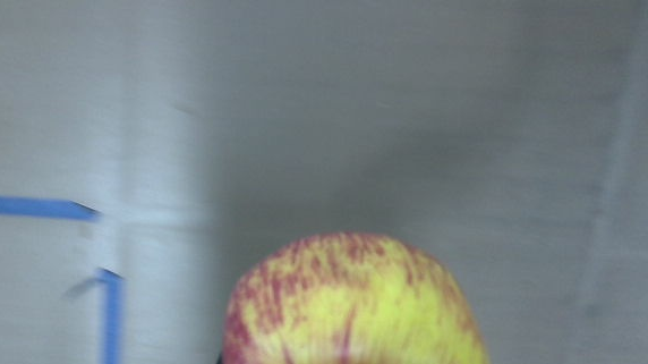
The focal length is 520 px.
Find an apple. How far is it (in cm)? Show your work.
Location: (355, 354)
Edges: (223, 347), (484, 347)
Size in the image = 484 - 223 = 261 px
Real size ≈ 5.7 cm
Distance = focal length * real size / size in the image = 520 * 5.7 / 261 = 11.4 cm
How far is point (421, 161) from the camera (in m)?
0.217
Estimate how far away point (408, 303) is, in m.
0.110
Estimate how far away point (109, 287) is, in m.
0.240
